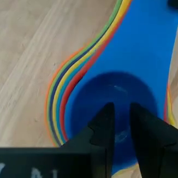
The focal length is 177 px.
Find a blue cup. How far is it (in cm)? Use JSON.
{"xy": [118, 98], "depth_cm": 10.5}
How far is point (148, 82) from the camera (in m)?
0.107
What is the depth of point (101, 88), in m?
0.104
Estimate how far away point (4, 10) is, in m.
0.152
